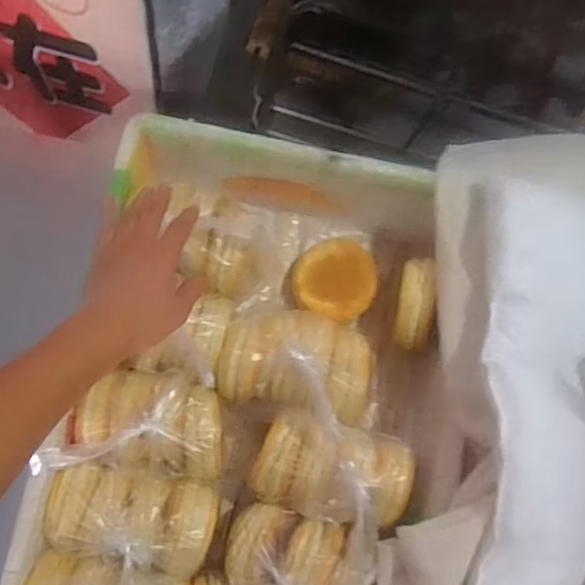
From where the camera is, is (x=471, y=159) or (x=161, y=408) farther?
(x=471, y=159)

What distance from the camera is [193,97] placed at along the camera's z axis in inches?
62.25

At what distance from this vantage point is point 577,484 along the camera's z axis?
54.9cm

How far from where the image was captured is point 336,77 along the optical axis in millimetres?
1324

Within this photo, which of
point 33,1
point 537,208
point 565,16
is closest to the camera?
point 537,208

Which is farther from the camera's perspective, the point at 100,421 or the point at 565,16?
the point at 565,16

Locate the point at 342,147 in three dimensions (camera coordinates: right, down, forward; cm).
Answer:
(10.4, -32.9, 143.3)

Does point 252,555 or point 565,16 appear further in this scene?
point 565,16

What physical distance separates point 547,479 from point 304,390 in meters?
0.230

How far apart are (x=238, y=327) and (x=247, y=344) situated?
0.074 ft

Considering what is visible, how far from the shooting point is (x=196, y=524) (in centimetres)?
56.8

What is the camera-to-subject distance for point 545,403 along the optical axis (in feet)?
1.820

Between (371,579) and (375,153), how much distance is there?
1.068 m

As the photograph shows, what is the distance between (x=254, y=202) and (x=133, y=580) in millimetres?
458

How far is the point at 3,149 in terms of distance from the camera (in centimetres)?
117.6

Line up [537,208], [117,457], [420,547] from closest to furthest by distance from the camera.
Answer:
[420,547], [117,457], [537,208]

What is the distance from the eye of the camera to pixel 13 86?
946 millimetres

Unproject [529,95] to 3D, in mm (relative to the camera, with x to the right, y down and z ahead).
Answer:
(426, -357, 1214)

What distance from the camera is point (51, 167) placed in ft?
4.039

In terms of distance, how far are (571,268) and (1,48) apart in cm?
80.8

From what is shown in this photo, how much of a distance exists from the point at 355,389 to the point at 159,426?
21.0 centimetres

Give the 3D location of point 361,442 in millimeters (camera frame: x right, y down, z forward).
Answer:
(68, 156, 610)

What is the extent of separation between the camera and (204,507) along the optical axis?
1.904 ft
